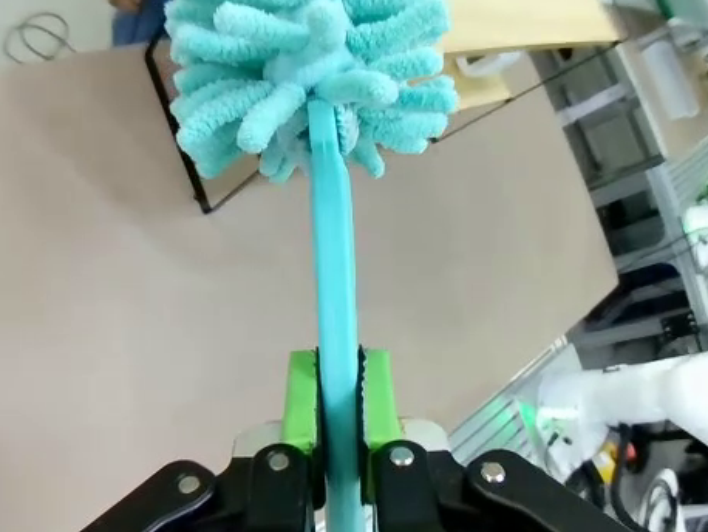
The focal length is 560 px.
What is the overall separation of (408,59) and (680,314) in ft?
7.300

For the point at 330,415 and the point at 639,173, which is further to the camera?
the point at 639,173

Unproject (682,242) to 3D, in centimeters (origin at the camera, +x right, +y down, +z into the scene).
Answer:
(123.5, -7.5, 186.1)

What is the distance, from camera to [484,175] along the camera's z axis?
2.973ft

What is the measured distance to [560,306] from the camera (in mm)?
958

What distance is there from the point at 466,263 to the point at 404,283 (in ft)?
0.431

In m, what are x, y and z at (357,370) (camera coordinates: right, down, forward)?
(0.001, 0.026, 0.138)

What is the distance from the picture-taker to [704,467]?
93.91 inches

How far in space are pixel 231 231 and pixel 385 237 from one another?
223mm

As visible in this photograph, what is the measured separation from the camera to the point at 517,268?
90.5cm

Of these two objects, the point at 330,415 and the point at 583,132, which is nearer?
the point at 330,415

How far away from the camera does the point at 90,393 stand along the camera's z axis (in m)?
0.495

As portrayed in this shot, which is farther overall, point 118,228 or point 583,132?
point 583,132

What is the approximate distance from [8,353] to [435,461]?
487 millimetres

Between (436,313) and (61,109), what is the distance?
0.548 m

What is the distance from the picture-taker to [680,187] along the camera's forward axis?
1941 millimetres

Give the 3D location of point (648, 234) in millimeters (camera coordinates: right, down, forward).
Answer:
(1362, -131, 2349)

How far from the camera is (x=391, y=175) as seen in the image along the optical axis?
2.571 ft

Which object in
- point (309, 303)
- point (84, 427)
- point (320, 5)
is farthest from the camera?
point (309, 303)

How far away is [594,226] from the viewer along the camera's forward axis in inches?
42.88

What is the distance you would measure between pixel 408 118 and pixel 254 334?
0.495m

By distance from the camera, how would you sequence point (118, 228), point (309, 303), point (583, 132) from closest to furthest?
point (118, 228) → point (309, 303) → point (583, 132)

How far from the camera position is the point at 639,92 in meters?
1.762
